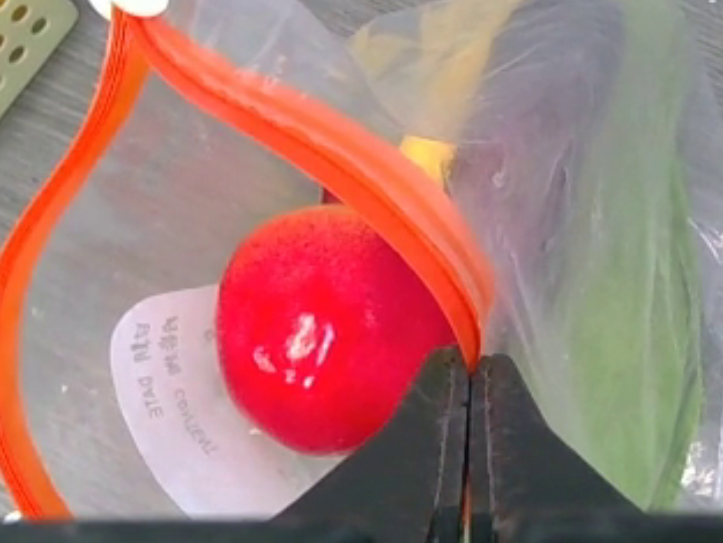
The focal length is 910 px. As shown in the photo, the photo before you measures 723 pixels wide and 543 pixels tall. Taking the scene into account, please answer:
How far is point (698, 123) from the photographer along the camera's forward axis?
355 millimetres

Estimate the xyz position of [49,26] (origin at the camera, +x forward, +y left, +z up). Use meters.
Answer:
(0.387, 0.126, 0.100)

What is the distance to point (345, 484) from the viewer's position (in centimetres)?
9.3

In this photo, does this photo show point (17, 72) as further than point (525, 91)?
Yes

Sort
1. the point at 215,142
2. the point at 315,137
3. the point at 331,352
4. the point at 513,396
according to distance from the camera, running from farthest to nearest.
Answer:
the point at 215,142
the point at 331,352
the point at 315,137
the point at 513,396

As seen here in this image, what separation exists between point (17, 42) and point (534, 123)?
0.206 m

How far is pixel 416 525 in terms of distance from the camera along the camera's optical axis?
8.0 cm

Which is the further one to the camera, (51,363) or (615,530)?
(51,363)

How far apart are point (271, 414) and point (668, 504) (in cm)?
15.9

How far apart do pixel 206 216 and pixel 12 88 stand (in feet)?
0.315

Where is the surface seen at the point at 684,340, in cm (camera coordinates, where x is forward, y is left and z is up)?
(34.0, -12.5, -2.7)

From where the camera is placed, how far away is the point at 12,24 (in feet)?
1.191

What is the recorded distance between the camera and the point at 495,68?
364 mm

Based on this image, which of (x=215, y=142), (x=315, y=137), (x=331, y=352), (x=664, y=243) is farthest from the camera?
(x=215, y=142)

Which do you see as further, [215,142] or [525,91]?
[215,142]

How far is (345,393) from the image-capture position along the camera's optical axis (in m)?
0.261

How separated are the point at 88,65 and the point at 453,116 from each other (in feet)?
0.523

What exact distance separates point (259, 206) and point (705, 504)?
8.43 inches

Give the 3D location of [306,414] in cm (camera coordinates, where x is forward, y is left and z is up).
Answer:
(26.7, 1.5, -4.1)

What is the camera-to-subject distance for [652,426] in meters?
0.329

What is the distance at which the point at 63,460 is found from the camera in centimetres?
38.8

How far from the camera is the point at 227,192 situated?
0.384 meters

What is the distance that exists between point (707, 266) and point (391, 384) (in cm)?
15.9
